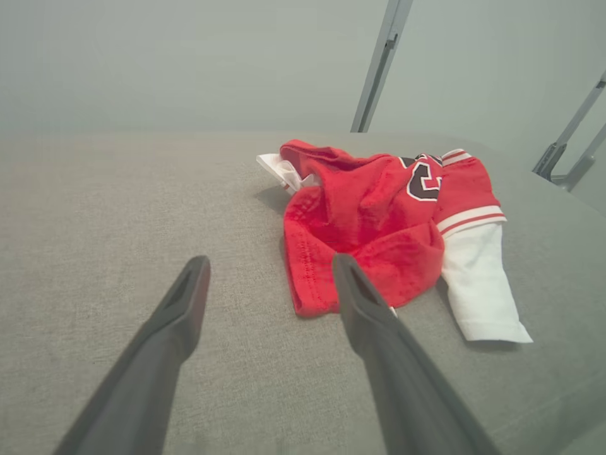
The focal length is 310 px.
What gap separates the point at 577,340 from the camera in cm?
30.4

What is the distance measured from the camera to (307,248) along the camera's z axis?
259 mm

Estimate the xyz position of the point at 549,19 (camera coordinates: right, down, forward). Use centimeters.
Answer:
(74.1, -62.5, 97.3)

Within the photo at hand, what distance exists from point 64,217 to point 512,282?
0.440 meters

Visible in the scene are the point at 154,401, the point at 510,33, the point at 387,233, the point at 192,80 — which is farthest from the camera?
the point at 510,33

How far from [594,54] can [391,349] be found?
5.236 feet

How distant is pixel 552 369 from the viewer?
0.900 ft

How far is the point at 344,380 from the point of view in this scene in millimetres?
216

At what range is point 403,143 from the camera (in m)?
0.573

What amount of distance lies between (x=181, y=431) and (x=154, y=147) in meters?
0.343

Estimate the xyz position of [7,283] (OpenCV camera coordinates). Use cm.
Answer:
(-21.4, 4.0, 20.0)

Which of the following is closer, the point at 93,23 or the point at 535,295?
the point at 535,295

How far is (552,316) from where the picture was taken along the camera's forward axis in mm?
313

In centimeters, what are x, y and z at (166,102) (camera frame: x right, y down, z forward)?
(-32.2, -29.6, 72.1)

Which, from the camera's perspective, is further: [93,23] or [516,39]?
[516,39]

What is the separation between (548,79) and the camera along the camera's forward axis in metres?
1.135

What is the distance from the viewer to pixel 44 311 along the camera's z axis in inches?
7.56

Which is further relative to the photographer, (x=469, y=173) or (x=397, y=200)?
(x=469, y=173)

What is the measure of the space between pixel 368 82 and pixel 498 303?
0.768m

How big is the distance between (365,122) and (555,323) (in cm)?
78.0

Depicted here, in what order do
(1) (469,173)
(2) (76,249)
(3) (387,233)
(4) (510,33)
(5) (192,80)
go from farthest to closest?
(4) (510,33), (5) (192,80), (1) (469,173), (3) (387,233), (2) (76,249)

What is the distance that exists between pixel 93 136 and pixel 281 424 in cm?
42.4

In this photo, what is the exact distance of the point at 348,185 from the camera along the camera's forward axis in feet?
0.889
